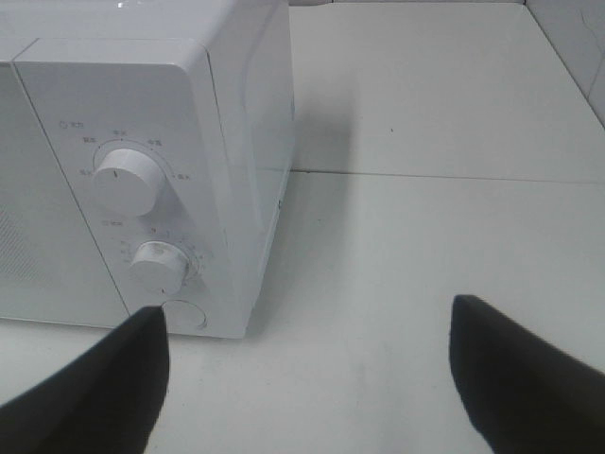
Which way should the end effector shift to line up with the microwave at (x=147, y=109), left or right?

left

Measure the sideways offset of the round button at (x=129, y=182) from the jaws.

9.2 centimetres to the left

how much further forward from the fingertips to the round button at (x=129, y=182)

15.0 centimetres

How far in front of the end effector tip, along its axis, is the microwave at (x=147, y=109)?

15.0 centimetres

